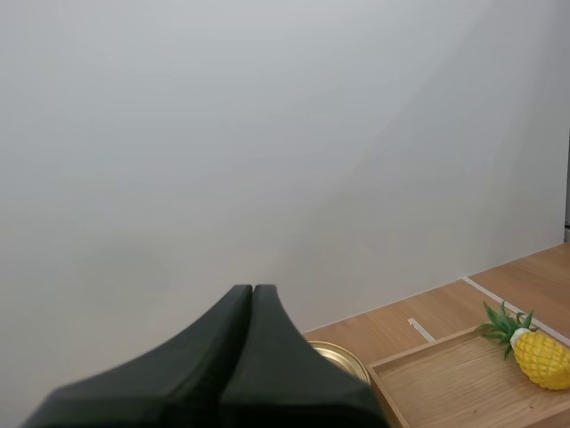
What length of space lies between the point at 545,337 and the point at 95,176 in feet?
2.123

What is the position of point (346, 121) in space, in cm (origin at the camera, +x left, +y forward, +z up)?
(-9.0, 55.6, 14.5)

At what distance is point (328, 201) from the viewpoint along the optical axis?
0.588 m

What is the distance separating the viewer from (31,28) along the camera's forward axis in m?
0.416

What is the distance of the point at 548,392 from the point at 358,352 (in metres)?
0.259

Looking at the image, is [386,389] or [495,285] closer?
[386,389]

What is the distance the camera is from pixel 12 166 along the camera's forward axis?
0.450 m

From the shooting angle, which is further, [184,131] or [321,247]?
[321,247]

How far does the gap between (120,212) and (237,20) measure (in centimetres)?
31.8

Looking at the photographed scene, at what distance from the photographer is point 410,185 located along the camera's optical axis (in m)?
0.621

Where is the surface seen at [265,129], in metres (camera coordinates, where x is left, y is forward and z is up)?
(0.038, 0.525, 0.124)

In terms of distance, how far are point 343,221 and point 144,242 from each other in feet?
1.069

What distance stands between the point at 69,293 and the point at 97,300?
0.130 ft

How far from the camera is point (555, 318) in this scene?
1.830ft

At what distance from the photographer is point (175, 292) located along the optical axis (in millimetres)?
563

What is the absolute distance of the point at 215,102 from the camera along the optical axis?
49.4cm

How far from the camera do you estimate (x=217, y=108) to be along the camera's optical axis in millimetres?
497

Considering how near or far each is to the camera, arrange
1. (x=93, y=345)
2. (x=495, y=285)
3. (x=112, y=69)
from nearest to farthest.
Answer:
(x=112, y=69)
(x=93, y=345)
(x=495, y=285)

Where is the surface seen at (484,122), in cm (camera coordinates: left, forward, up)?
(-35.3, 62.5, 16.3)

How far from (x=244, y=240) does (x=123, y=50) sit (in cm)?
31.8

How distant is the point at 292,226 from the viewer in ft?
1.914

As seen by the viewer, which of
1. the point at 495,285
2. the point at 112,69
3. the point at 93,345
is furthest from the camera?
the point at 495,285

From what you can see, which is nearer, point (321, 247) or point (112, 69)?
point (112, 69)
